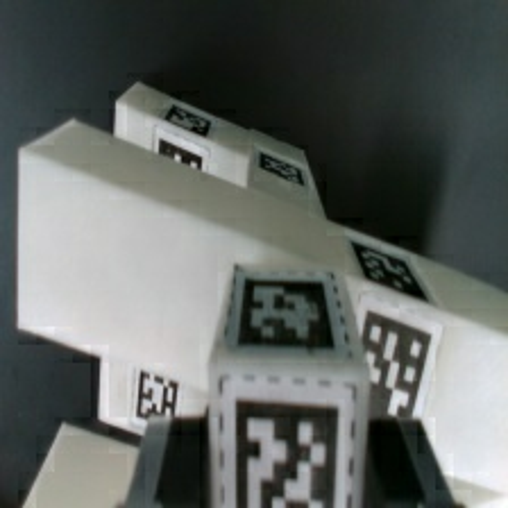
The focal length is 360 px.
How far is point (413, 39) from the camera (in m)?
0.185
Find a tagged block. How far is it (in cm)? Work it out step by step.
Position in the image: (289, 377)
Opposite edges: (212, 387), (366, 387)
Size in pixels = 366 - 212 = 154 px
Real size ≈ 2.9 cm
Depth = focal length * real size / size in pixels = 360 * 2.9 / 154 = 6.8 cm
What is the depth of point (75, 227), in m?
0.099
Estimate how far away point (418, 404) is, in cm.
11.0
